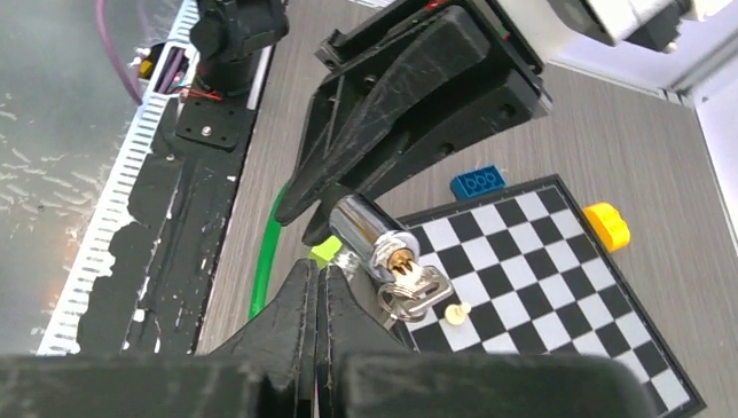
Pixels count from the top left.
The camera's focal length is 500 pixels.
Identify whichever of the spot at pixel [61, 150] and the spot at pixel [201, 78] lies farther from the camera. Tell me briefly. The spot at pixel [201, 78] is the more distant one.
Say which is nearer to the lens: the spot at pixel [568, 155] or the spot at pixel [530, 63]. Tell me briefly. The spot at pixel [530, 63] is the nearer one.
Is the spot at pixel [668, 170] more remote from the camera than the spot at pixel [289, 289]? Yes
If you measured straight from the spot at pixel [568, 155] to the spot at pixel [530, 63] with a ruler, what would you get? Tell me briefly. I'd say 22 inches.
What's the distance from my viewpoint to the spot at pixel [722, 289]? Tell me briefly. 28 inches, roughly.
